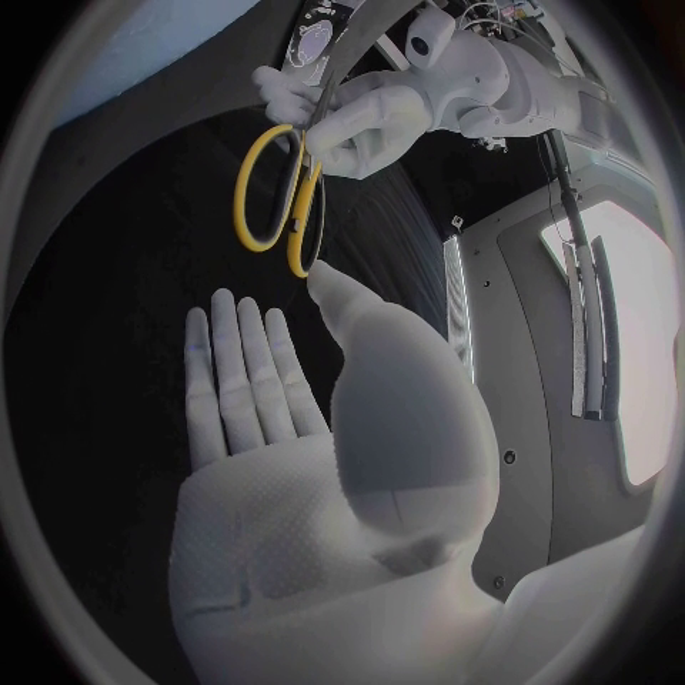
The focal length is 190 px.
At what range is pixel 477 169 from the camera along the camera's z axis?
5.360ft

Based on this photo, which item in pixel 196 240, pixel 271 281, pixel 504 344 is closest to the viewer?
pixel 196 240

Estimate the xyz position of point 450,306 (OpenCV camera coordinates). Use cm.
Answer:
(120.6, -30.1, 183.7)

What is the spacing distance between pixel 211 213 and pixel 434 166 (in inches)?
101.43

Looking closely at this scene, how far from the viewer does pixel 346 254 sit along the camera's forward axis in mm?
802

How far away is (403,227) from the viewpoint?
1.38 metres

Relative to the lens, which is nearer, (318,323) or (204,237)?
(204,237)

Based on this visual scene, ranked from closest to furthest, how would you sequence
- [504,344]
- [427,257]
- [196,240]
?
[196,240], [504,344], [427,257]

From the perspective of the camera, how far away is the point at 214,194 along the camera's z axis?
1.460 ft

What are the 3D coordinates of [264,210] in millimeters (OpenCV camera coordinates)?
(-238, -346, 555)

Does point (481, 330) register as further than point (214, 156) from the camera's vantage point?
Yes

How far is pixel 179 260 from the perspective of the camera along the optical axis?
14.56 inches

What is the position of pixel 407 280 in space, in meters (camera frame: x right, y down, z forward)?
(0.470, -0.326, 1.215)

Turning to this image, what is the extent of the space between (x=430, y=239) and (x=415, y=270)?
914mm

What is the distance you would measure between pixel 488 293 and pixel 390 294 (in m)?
1.32

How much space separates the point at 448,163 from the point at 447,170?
7.9 centimetres

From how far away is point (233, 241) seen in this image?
18.71 inches

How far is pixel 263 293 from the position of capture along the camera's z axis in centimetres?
52.3

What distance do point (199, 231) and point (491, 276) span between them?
90.83 inches

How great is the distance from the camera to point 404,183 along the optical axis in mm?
1785

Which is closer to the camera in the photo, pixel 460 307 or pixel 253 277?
pixel 253 277

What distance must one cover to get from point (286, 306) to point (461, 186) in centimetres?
264.5

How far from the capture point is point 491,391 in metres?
1.15
